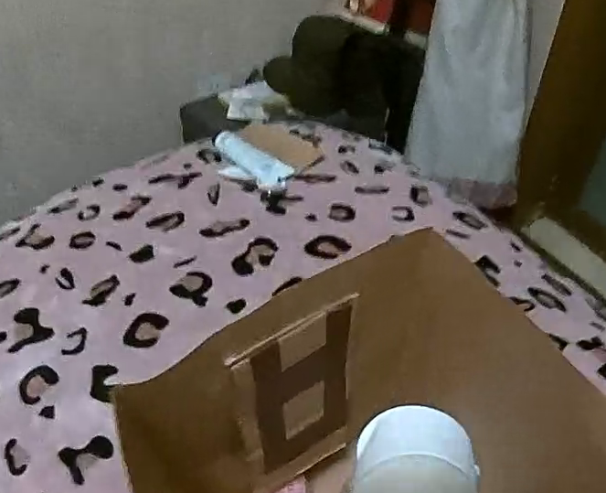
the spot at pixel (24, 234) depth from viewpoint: 51.0 centimeters
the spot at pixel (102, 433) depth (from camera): 33.7 centimeters
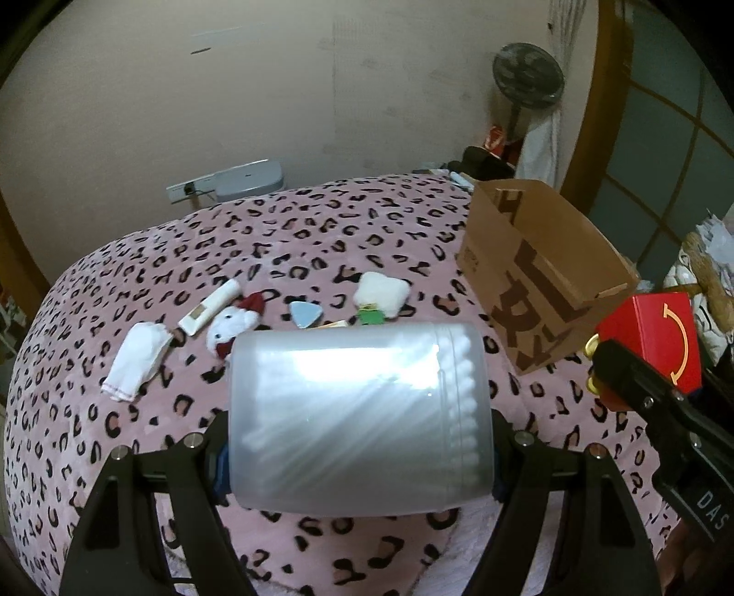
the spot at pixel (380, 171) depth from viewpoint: 131.7 centimeters
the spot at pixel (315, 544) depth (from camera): 20.1 centimeters
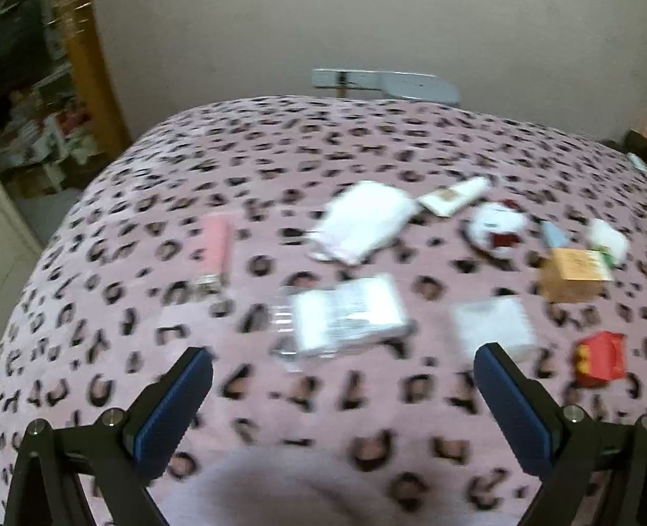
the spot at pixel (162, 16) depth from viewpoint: 98.4 centimeters
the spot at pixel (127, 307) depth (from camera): 31.4 centimeters
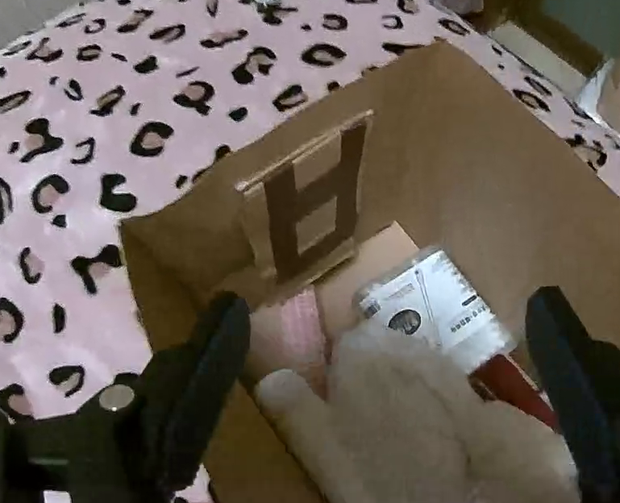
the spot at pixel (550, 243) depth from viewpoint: 19.0 centimeters
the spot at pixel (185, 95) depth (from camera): 38.1 centimeters
